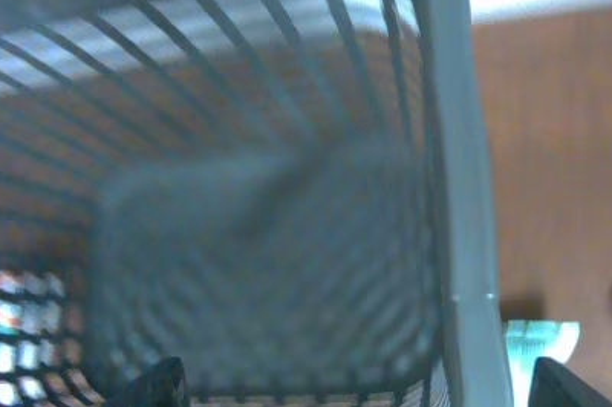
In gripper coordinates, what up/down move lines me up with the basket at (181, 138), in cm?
Down 6.2 cm
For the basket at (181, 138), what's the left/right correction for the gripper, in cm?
Left 16.5 cm
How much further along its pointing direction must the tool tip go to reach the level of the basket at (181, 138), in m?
0.353 m
